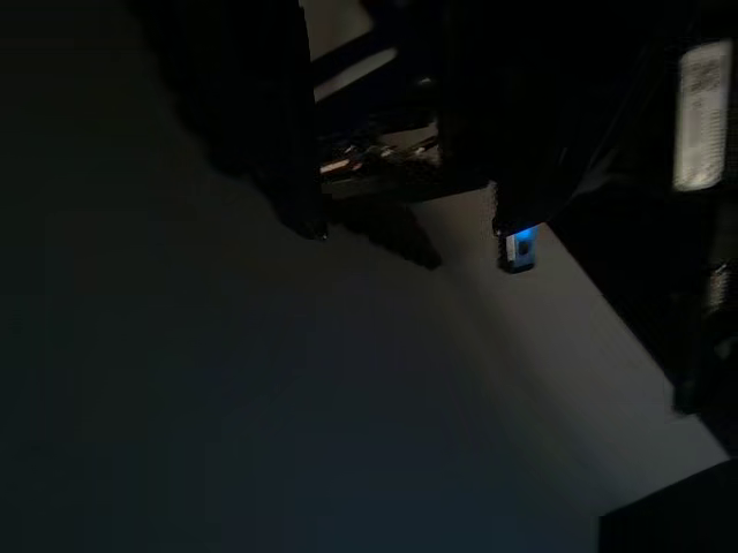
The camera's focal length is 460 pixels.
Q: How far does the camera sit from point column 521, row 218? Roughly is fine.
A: Its depth is about 11 centimeters.
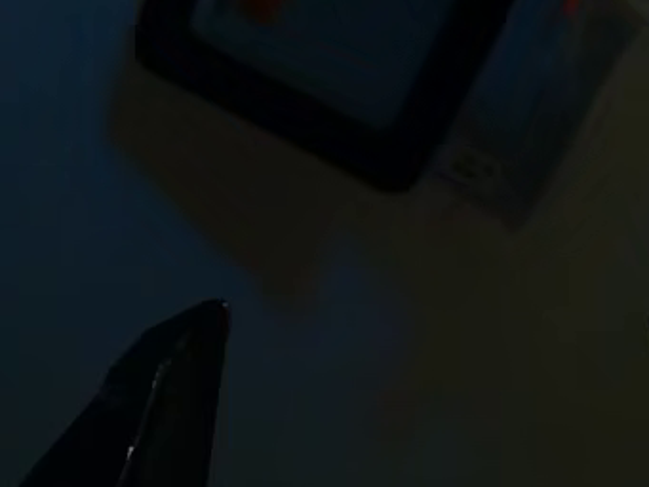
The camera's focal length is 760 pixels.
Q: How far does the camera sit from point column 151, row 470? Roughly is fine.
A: Its depth is about 8 centimeters.
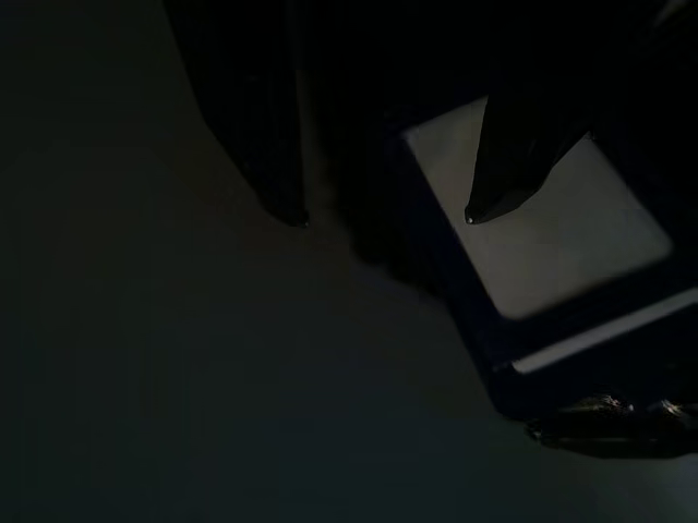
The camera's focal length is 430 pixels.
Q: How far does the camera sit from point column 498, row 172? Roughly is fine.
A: Its depth is about 9 centimeters.
